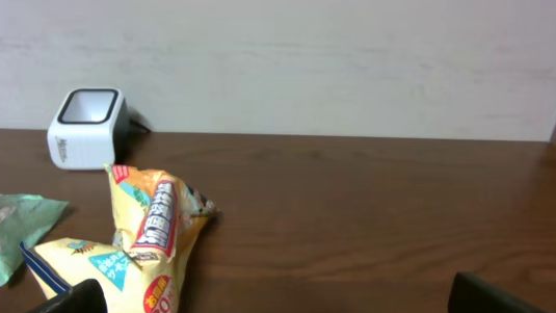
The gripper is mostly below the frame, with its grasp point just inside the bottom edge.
How far is the packet at column 19, row 217 from my fingertips?
[A] 58.8 cm [B] 19.9 cm [C] 34.2 cm [D] 101.1 cm
Answer: C
